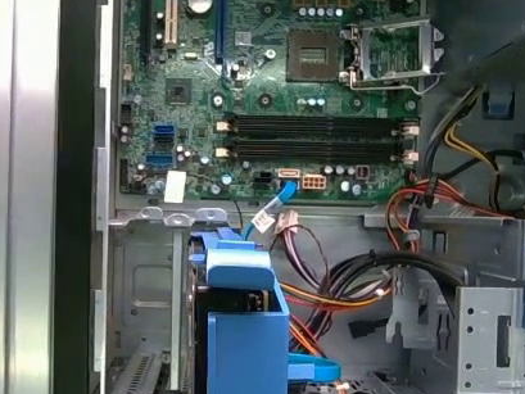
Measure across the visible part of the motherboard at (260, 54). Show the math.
True span ≈ 24.3 cm
Opposite edges: (122, 54), (422, 54)
Apparent span = 422 − 122 = 300 px
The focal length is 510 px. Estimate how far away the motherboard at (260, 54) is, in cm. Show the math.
Distance = focal length × true span / apparent span = 510 × 24.3 / 300 = 41.3 cm
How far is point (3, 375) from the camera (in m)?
0.445
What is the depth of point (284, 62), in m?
0.414
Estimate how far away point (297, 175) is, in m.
0.409
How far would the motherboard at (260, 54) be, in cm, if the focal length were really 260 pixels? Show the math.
Distance = focal length × true span / apparent span = 260 × 24.3 / 300 = 21.1 cm
